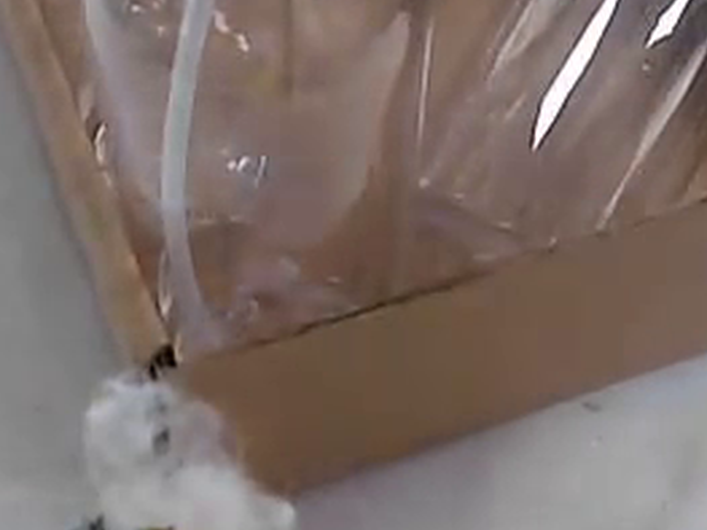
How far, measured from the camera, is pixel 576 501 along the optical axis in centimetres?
20.0

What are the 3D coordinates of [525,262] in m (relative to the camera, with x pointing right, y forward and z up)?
(0.023, 0.172, 0.000)

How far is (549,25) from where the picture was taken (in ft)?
0.878

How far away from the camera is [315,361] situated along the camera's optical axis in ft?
0.557

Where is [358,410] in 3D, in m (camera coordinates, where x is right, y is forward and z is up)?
(0.001, 0.187, -0.022)

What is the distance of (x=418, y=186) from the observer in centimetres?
23.8

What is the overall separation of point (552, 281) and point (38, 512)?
0.090m

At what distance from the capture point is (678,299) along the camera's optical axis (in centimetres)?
20.0

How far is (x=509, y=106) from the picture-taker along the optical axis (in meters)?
0.253

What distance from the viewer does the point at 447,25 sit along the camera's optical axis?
268 mm

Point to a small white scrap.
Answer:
[157, 453]

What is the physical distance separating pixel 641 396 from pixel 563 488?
0.076 feet

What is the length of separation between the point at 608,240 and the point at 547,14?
105mm

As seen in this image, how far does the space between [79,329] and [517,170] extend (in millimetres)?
90

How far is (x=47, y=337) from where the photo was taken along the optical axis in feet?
0.713
